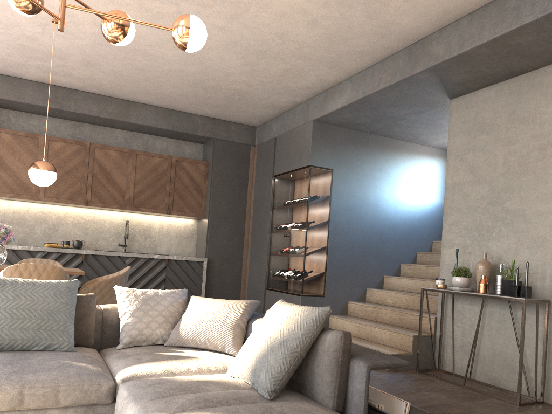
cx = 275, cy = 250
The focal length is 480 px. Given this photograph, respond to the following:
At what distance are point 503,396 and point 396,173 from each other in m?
3.47

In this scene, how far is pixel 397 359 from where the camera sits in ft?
7.00

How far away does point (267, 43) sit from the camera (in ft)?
15.0

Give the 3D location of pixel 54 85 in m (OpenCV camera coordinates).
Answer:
(-2.87, -2.14, 6.16)

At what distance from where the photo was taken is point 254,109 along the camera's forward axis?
6.58m

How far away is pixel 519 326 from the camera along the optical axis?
4028 mm

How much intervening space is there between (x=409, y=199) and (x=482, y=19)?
10.3 feet

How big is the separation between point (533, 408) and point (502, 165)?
2.09m

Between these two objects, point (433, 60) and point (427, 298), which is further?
point (427, 298)

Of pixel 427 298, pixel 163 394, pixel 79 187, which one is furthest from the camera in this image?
pixel 79 187

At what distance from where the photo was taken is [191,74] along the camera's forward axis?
547 cm

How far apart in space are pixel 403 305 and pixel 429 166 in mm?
2278

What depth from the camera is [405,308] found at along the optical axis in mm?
5636

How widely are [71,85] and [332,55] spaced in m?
3.49

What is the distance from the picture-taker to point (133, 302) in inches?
124

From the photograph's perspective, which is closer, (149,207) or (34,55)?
(34,55)

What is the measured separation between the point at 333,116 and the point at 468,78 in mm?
1738

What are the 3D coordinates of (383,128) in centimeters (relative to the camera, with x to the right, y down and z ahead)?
(137, -155, 606)

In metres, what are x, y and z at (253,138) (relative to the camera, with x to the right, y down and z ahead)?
(-0.35, -1.75, 7.42)

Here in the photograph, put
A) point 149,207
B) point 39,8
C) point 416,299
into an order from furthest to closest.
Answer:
point 149,207 > point 416,299 > point 39,8

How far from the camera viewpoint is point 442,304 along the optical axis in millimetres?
4729

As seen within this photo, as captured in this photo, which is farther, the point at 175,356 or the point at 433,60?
the point at 433,60

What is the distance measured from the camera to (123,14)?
2.70 meters
